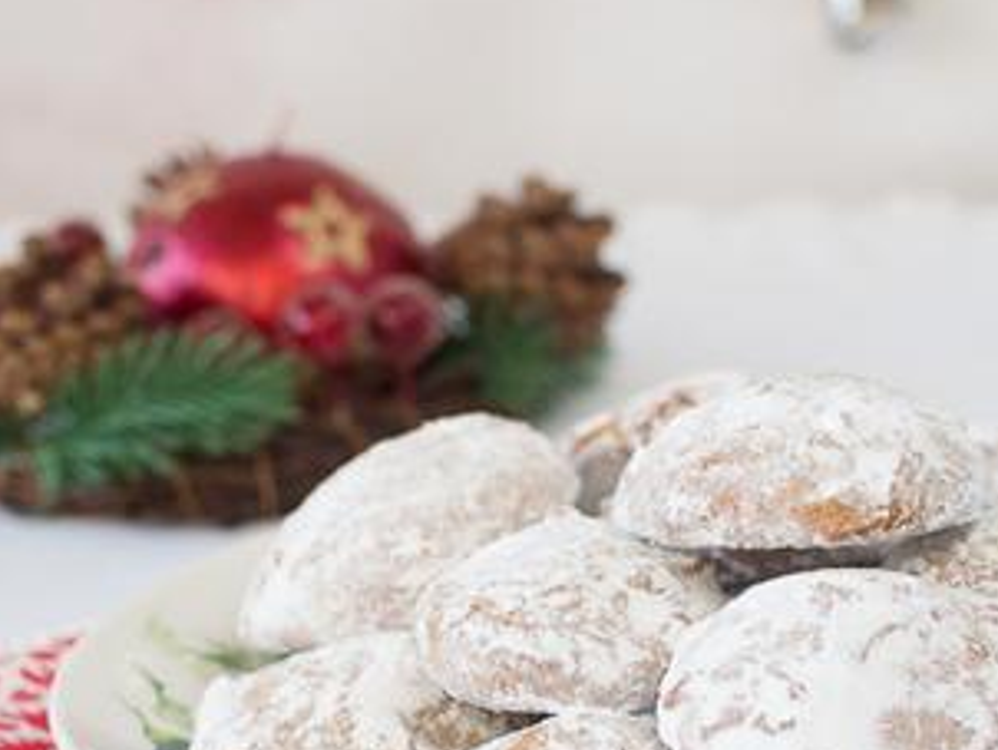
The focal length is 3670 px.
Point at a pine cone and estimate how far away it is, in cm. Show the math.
Pixel: (533, 262)
Opposite edges: (454, 229), (616, 295)
Apparent span = √((616 - 454)² + (295 - 229)²) = 175 px
True span ≈ 4.4 cm
Distance from the camera = focal length × true span / apparent span = 3670 × 4.4 / 175 = 92.3 cm
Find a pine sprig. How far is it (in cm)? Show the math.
Pixel: (160, 408)
Opposite edges: (21, 447), (295, 368)
Apparent span = √((295 - 21)² + (447 - 368)²) = 285 px
True span ≈ 6.4 cm
Distance from the camera = focal length × true span / apparent span = 3670 × 6.4 / 285 = 82.4 cm
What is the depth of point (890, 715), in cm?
56.5
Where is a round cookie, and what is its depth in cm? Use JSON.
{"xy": [864, 702], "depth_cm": 56.6}
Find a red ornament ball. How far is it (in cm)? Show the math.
Pixel: (266, 239)
Opposite edges: (133, 246), (411, 229)
Apparent span = √((411 - 133)² + (246 - 229)²) = 279 px
True span ≈ 6.7 cm
Distance from the camera = focal length × true span / apparent span = 3670 × 6.7 / 279 = 88.1 cm
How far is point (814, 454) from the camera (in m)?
0.605
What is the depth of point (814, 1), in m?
1.170
